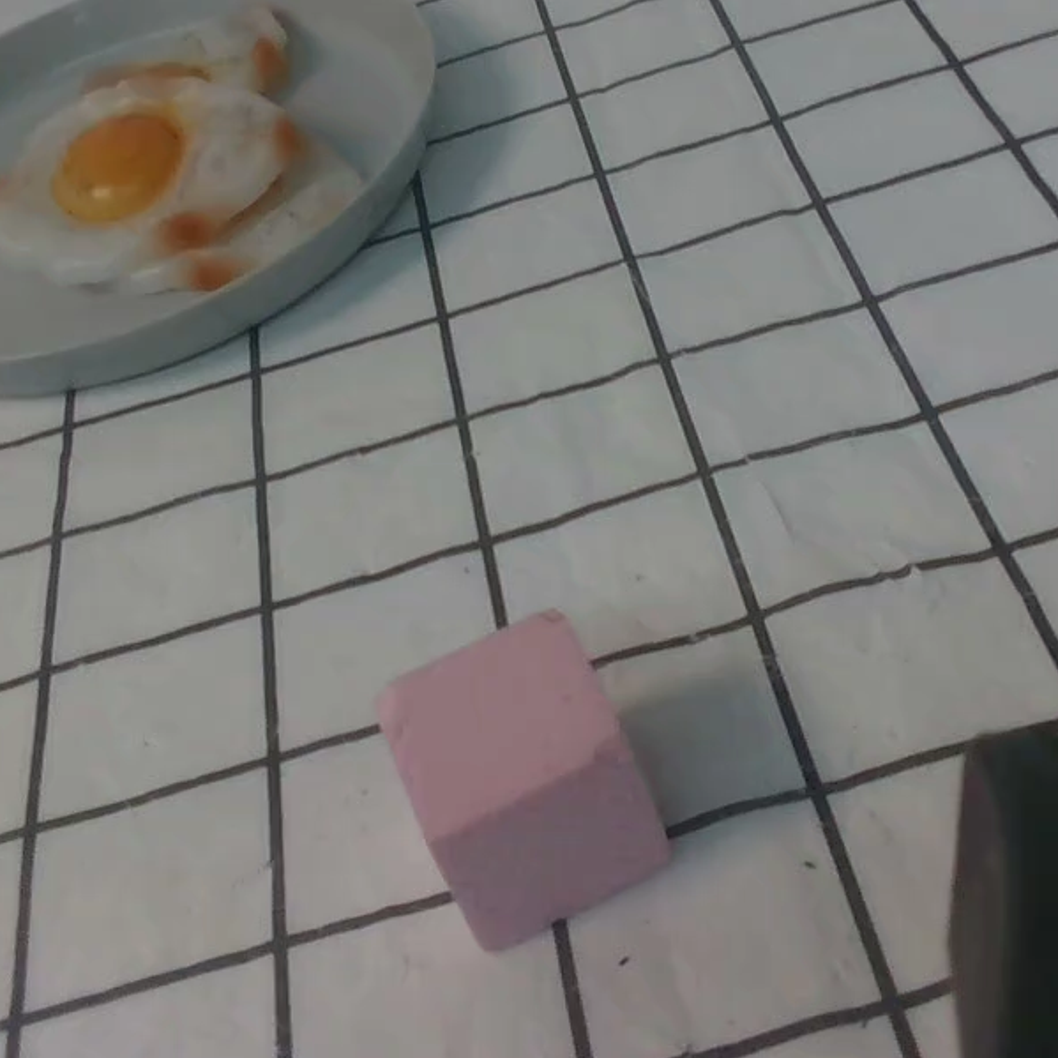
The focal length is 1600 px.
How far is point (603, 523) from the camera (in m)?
0.329
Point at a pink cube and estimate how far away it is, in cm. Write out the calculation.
Pixel: (521, 779)
Opposite edges: (459, 648), (584, 909)
Size in pixels = √((584 - 459)² + (909 - 648)²) = 289 px
True size ≈ 4.8 cm
Depth = focal length · true size / size in pixels = 1600 · 4.8 / 289 = 26.6 cm
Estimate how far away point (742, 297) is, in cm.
36.8
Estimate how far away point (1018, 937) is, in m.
0.088
